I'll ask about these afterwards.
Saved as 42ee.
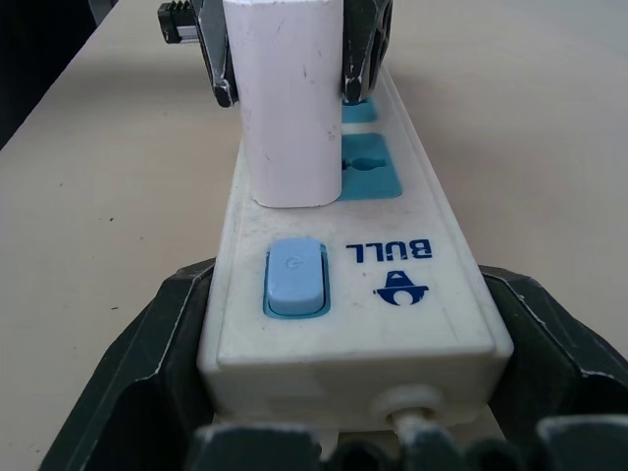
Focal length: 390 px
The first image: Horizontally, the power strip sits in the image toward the right.
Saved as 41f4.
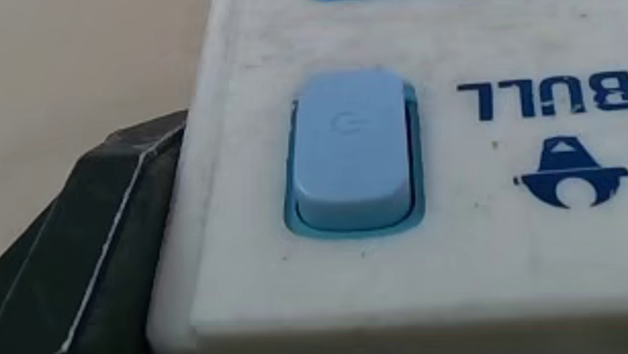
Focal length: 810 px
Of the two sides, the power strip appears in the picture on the right.
